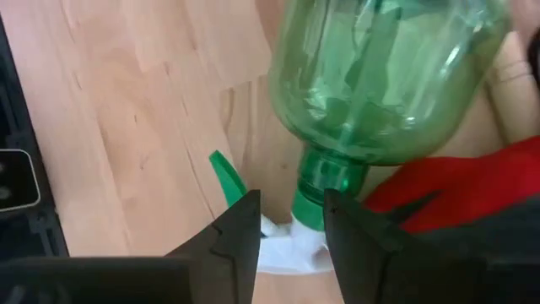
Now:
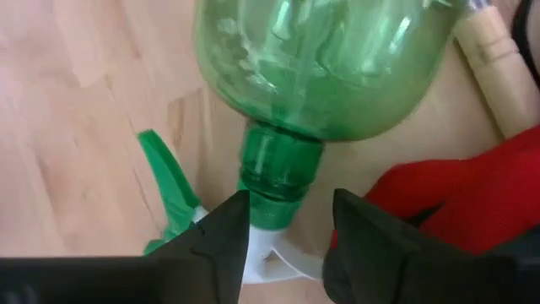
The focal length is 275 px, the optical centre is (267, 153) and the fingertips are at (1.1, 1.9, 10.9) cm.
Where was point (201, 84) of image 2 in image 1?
[250, 77]
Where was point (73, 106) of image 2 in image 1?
[134, 87]
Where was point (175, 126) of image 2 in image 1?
[226, 112]
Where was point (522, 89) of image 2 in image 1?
[529, 105]
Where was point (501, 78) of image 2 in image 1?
[512, 95]
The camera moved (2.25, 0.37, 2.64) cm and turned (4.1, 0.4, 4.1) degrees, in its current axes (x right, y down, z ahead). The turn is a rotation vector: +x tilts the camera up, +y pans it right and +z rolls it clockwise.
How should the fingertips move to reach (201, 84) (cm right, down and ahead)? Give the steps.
In image 1: (250, 77)
Lens distortion: small
Corrected for the turn = (250, 77) rotated by (-4.1, -0.4, -4.1) degrees = (244, 99)
Parallax in x = 244 - 201 = 43 px
Pixels from centre = 244 - 267 = -23 px
Depth = (focal length * move right - pixels from centre * move ahead) / parallax = (275 * 2.25 - (-23) * 2.64) / 43 = (618.75 - (-60.72)) / 43 = 679.47 / 43 = 15.8 cm
Right of the camera = (x - centre x) * depth / focal length = (201 - 267) * 15.8 / 275 = -3.8 cm
Down from the camera = (y - centre y) * depth / focal length = (84 - 153) * 15.8 / 275 = -4.0 cm
From the fingertips = (right, down, depth) - fingertips = (-3.8, -4.0, 15.8) - (1.1, 1.9, 10.9) = (-4.9, -5.9, 4.9) cm
If I closed now, would that point be between the fingertips? no
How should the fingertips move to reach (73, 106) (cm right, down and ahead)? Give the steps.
In image 1: (134, 87)
Lens distortion: small
Corrected for the turn = (134, 87) rotated by (-4.1, -0.4, -4.1) degrees = (130, 117)
Parallax in x = 130 - 73 = 57 px
Pixels from centre = 130 - 267 = -137 px
Depth = (focal length * move right - pixels from centre * move ahead) / parallax = (275 * 2.25 - (-137) * 2.64) / 57 = (618.75 - (-361.68)) / 57 = 980.43 / 57 = 17.2 cm
Right of the camera ≈ -12.3 cm
Down from the camera ≈ -3.0 cm
From the fingertips = (right, down, depth) - fingertips = (-12.3, -3.0, 17.2) - (1.1, 1.9, 10.9) = (-13.4, -4.9, 6.3) cm
If I closed now, would that point be between the fingertips? no
